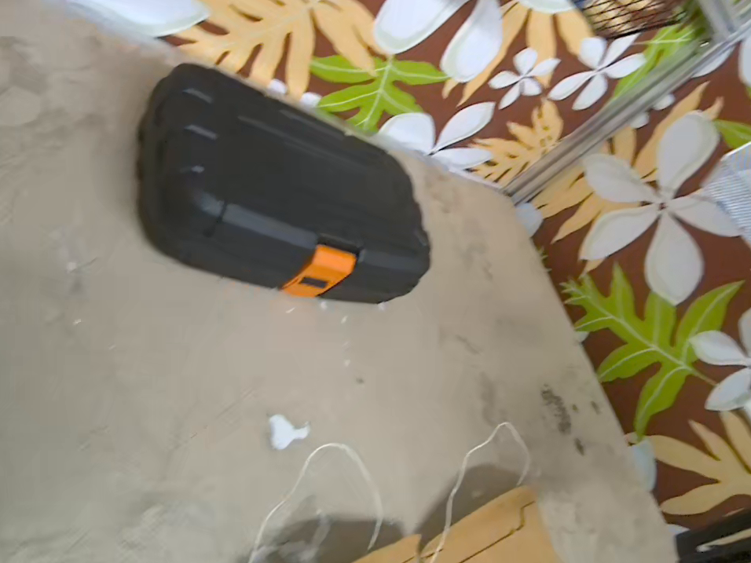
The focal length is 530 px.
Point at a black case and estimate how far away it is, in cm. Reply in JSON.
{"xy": [258, 184], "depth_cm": 35.2}
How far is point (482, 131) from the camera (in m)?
0.78
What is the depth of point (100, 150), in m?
0.36
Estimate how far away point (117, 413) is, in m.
0.28
